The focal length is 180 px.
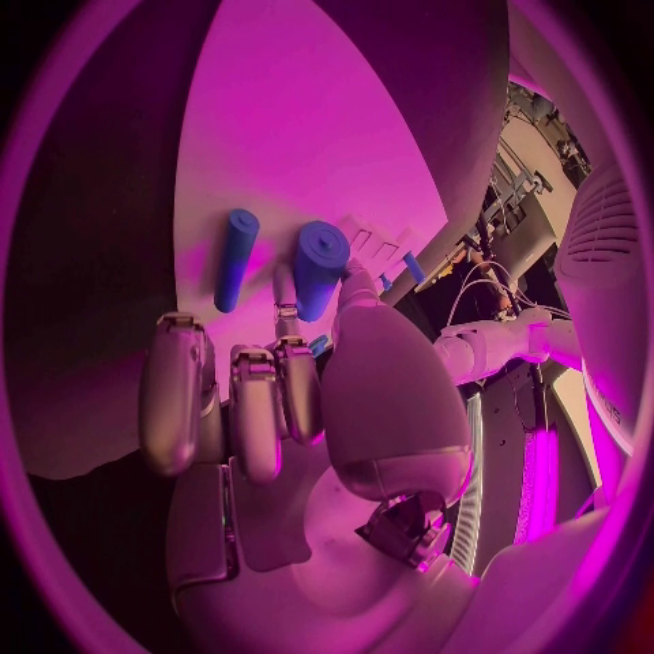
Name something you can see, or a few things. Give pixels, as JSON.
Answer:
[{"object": "short blue peg", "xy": [320, 267]}]

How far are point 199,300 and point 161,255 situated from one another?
3.6 cm

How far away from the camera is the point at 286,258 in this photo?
0.12 metres

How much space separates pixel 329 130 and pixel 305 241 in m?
0.05

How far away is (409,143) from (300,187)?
8.2 centimetres

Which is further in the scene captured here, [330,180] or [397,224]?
[397,224]

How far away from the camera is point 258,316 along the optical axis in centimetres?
15.7

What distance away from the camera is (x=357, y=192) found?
0.360 ft

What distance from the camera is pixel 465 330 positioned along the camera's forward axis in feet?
1.18

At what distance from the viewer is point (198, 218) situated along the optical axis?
0.207 ft

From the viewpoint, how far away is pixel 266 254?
10.7 cm

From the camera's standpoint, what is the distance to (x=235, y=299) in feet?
0.33

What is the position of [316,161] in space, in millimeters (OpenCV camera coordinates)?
(-3, -65, 76)

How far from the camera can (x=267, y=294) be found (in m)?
0.14

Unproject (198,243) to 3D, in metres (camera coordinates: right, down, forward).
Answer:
(-0.058, -0.031, 0.072)

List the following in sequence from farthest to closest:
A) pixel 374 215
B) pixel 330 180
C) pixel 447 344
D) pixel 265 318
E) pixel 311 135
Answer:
pixel 447 344 → pixel 265 318 → pixel 374 215 → pixel 330 180 → pixel 311 135

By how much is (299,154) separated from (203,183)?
42mm

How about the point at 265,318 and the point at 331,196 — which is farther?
the point at 265,318
